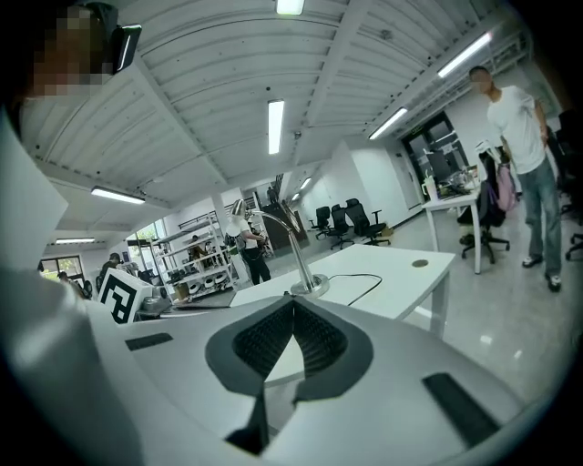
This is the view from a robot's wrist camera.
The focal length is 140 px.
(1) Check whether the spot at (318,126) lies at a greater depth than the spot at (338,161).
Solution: No
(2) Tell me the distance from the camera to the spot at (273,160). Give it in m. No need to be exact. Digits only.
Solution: 3.5
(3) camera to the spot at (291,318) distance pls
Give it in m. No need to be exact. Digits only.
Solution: 0.1
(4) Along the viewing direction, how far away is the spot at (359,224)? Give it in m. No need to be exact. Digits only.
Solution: 2.7
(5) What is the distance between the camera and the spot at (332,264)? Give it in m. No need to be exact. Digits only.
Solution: 0.7
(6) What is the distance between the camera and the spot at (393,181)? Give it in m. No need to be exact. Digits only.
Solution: 3.2
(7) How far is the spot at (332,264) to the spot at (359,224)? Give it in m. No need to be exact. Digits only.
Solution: 2.3
